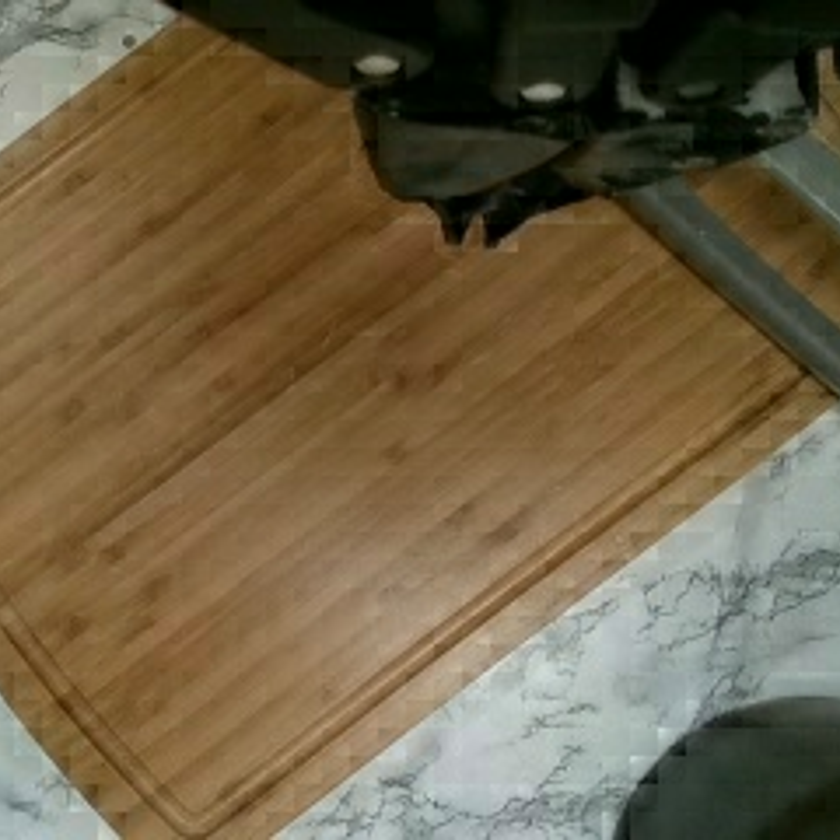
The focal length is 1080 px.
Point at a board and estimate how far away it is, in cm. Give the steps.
Location: (292, 488)
Endpoints: (73, 99), (501, 657)
Apparent size = √((501 − 73)² + (657 − 99)²) = 703 px
Actual size ≈ 29.9 cm
Depth = focal length × actual size / apparent size = 1080 × 29.9 / 703 = 45.9 cm
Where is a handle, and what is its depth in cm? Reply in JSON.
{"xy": [834, 351], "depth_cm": 40.4}
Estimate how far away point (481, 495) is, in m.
0.428
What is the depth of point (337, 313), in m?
0.445
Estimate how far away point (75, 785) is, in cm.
42.6
